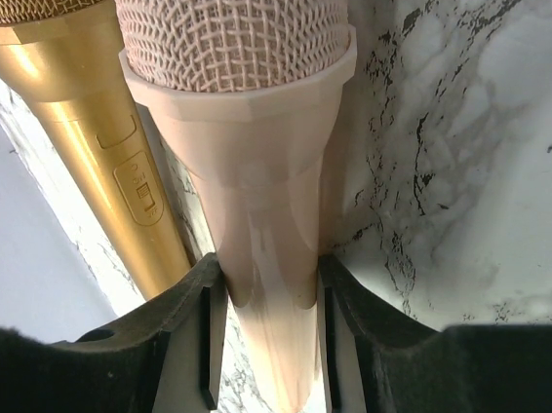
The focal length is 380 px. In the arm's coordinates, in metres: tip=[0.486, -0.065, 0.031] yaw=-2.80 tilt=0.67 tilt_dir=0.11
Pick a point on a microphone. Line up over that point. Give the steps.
Microphone: pixel (48, 33)
Going straight down, the gripper lands at: (274, 264)
Error right in the picture ≈ -0.060 m
Error up in the picture ≈ 0.081 m
Picture right, in the arm's axes = (cos(yaw), sin(yaw)) = (cos(-2.80), sin(-2.80)) = (-0.942, -0.335)
Picture up, in the arm's axes = (-sin(yaw), cos(yaw)) = (0.335, -0.942)
Move = error right * picture right + error up * picture up = -0.060 * (-0.942, -0.335) + 0.081 * (0.335, -0.942) = (0.084, -0.056) m
Target = tip + move = (0.486, -0.065) + (0.084, -0.056) = (0.570, -0.121) m
Length of the move = sqrt(0.084^2 + (-0.056)^2) = 0.101 m
Already lined up (within 0.02 m)? 0.101 >= 0.02, so no
